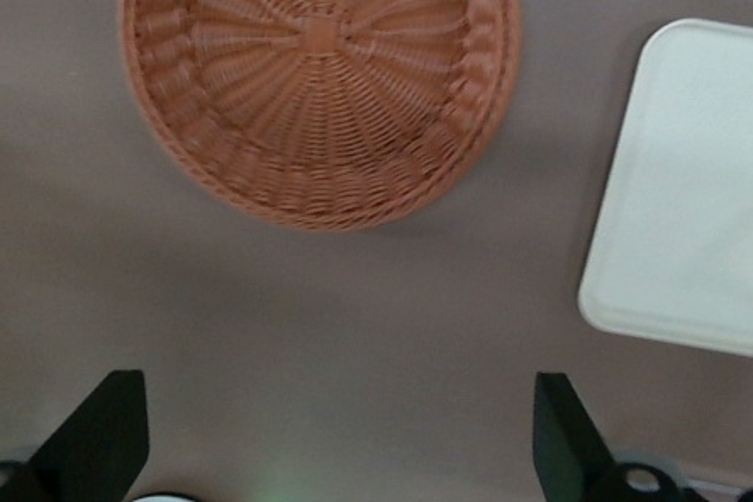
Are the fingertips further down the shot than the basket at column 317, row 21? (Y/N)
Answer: Y
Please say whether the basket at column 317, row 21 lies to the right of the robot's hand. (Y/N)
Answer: N
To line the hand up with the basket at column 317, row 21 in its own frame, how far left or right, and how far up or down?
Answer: left 4.5 cm and up 10.8 cm
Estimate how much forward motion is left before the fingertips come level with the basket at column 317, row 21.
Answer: 37.2 cm
